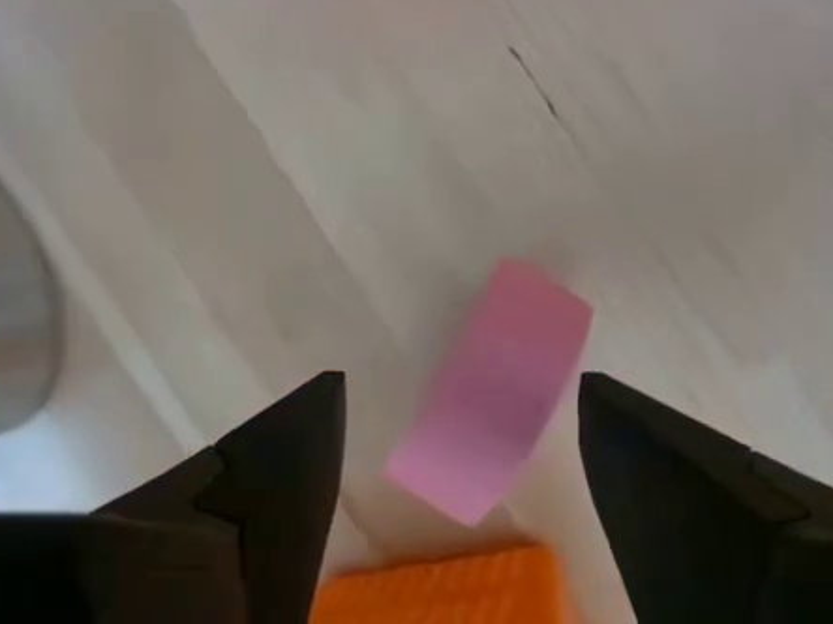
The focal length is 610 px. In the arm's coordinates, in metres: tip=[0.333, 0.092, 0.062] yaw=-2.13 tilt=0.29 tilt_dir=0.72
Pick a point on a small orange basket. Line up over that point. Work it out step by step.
Small orange basket: pixel (499, 587)
Going straight down, the gripper lands at: (506, 295)
Error right in the picture ≈ 0.003 m
Error up in the picture ≈ -0.086 m
Picture right, in the arm's axes = (cos(yaw), sin(yaw)) = (cos(-2.13), sin(-2.13)) = (-0.531, -0.848)
Picture up, in the arm's axes = (-sin(yaw), cos(yaw)) = (0.848, -0.531)
Move = error right × picture right + error up × picture up = 0.003 × (-0.531, -0.848) + (-0.086) × (0.848, -0.531) = (-0.075, 0.043) m
Goal = tip + move = (0.333, 0.092) + (-0.075, 0.043) = (0.258, 0.135) m
Distance to move = √((-0.075)² + 0.043²) = 0.086 m
Lined up to begin with (within 0.02 m)? 0.086 ≥ 0.02, so no
